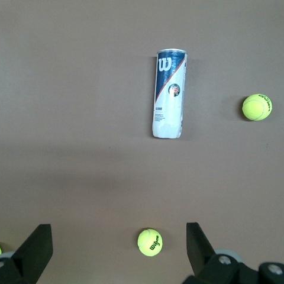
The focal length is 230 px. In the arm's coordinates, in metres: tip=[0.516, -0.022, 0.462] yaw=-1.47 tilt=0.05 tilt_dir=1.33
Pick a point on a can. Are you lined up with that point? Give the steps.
Can: at (170, 93)
Going straight down, the gripper lands at: (136, 147)
Error right in the picture: about 0.082 m
Error up in the picture: about 0.135 m
Picture right, in the arm's axes = (cos(yaw), sin(yaw)) = (cos(-1.47), sin(-1.47)) = (0.101, -0.995)
Picture up, in the arm's axes = (-sin(yaw), cos(yaw)) = (0.995, 0.101)
Move = error right * picture right + error up * picture up = 0.082 * (0.101, -0.995) + 0.135 * (0.995, 0.101) = (0.143, -0.068) m
Target = tip + move = (0.516, -0.022) + (0.143, -0.068) = (0.659, -0.090) m
Distance to move = sqrt(0.143^2 + (-0.068)^2) = 0.158 m
Lined up (within 0.02 m)? 0.158 >= 0.02, so no
